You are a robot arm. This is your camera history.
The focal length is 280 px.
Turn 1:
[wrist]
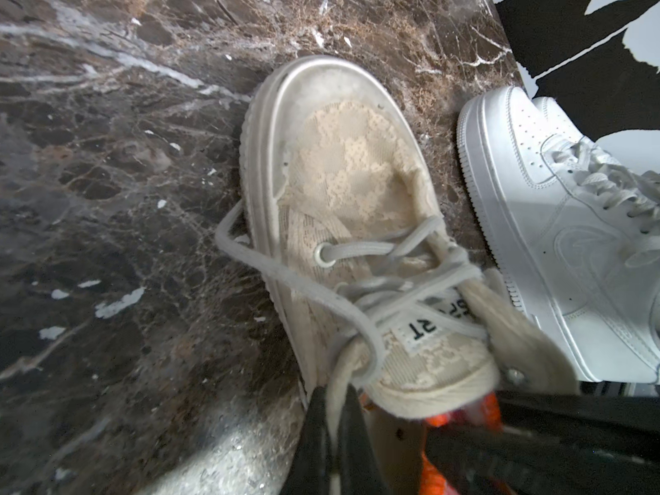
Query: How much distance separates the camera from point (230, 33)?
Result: 16.9 centimetres
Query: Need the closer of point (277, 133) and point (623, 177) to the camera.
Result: Point (277, 133)
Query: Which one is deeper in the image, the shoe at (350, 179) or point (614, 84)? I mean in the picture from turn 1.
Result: Point (614, 84)
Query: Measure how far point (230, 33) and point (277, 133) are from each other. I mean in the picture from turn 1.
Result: 10.5 centimetres
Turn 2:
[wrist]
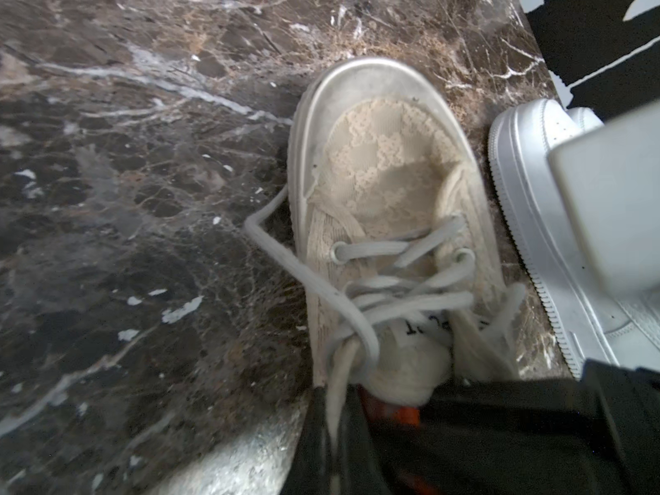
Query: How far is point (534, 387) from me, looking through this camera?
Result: 9.2 centimetres
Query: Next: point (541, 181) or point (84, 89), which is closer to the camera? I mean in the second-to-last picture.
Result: Point (84, 89)
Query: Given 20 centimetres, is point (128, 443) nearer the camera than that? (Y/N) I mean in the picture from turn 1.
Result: Y
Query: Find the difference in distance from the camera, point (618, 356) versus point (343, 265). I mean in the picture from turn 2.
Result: 12.6 centimetres
